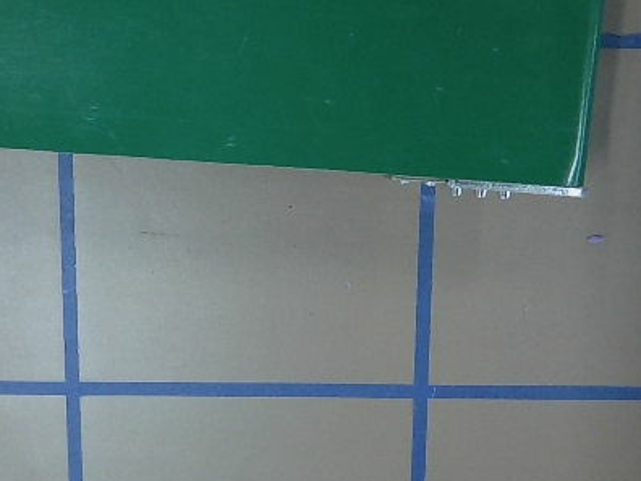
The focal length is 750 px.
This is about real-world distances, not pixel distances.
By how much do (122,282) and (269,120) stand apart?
17.0 cm

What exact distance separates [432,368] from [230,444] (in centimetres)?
15.4

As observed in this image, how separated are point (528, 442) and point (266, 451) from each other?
18.7 centimetres

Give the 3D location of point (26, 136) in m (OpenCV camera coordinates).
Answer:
(-0.171, -0.060, 0.432)

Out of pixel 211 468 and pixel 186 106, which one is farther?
pixel 211 468

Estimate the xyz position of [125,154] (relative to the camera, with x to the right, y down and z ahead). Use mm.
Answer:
(-113, -50, 432)

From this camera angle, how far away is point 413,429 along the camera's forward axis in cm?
53.6

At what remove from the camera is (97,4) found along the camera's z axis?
42.3cm

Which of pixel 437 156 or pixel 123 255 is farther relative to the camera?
pixel 123 255

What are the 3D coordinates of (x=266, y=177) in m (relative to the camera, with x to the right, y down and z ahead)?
(-0.037, -0.043, 0.506)

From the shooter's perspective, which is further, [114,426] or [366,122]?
[114,426]

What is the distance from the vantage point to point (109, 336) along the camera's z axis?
0.523 meters

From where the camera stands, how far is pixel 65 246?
1.684 feet

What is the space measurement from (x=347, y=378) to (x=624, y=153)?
243mm

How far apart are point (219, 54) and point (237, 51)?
10 millimetres

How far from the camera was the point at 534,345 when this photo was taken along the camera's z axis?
0.526m

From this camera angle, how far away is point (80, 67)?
42.7 cm

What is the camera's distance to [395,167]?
0.435 metres

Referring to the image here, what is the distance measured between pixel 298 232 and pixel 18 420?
0.242m

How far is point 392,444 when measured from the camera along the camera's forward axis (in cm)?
53.7

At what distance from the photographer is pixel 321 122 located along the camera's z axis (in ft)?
1.417
